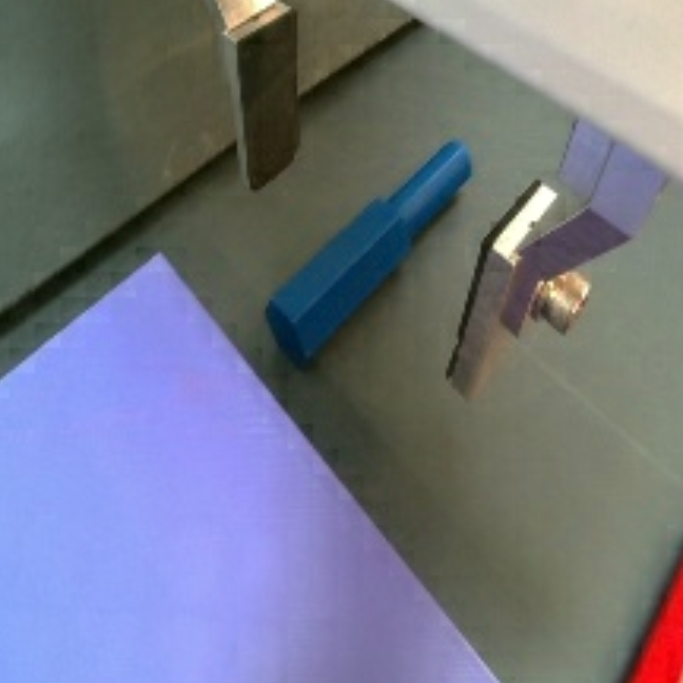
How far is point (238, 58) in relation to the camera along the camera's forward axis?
0.142 m

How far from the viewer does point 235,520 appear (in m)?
0.094

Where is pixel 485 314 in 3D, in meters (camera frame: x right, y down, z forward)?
(0.033, -0.005, 0.116)

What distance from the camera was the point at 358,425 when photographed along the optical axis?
6.53 inches

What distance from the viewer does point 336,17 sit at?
0.827 feet

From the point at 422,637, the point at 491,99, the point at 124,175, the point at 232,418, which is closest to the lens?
the point at 422,637

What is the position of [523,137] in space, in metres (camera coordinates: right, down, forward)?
(0.086, -0.073, 0.238)

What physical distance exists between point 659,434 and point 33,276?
227mm

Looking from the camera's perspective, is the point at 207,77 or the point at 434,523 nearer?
the point at 434,523

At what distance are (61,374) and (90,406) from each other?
1.1 centimetres

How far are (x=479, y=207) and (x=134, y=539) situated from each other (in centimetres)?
17.3

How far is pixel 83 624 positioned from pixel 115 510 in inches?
0.64

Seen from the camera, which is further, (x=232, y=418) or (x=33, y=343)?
(x=33, y=343)

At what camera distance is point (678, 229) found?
0.682 ft

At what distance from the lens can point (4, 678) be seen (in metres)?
0.081

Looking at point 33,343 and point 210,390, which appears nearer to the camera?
point 210,390

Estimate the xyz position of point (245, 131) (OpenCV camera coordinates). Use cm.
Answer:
(-3.0, -4.9, 15.3)

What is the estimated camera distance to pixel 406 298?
192mm

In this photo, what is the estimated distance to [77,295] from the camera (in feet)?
0.640

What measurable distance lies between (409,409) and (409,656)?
8.9 cm

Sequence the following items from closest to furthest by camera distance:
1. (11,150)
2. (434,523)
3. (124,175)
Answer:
1. (434,523)
2. (11,150)
3. (124,175)

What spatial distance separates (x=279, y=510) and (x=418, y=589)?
28 mm

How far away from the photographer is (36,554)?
9.1cm
